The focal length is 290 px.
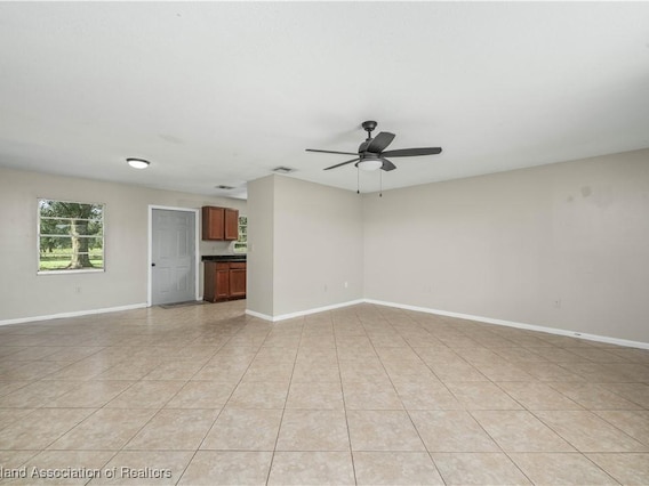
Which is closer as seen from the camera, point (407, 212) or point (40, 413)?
point (40, 413)

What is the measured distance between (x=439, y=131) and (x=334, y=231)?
128 inches

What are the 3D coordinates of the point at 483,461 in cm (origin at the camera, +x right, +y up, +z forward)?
(97, -133, 174)

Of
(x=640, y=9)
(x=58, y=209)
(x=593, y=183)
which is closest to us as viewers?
(x=640, y=9)

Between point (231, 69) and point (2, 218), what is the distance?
17.8ft

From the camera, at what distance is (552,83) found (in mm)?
2243

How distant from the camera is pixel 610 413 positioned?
2.21 metres

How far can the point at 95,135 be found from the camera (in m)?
3.36

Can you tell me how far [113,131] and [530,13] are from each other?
385cm

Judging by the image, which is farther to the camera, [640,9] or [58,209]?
[58,209]

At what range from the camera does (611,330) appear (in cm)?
387

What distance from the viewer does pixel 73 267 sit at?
5.47 metres

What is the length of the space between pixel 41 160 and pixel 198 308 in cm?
349

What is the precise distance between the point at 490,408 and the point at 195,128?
383 cm

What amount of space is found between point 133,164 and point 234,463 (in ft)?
13.9

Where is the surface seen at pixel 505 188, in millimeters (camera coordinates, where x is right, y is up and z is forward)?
(3048, 912, 4820)

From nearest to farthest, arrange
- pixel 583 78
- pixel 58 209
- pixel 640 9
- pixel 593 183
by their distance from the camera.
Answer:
pixel 640 9 < pixel 583 78 < pixel 593 183 < pixel 58 209

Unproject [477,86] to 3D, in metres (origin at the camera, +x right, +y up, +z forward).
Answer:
(1.21, 1.24, 2.27)

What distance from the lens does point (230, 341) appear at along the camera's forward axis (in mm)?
3970

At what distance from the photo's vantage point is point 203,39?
1.79 metres

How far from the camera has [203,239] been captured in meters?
7.12

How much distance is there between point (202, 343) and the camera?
3879 mm

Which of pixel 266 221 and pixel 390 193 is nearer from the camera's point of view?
pixel 266 221
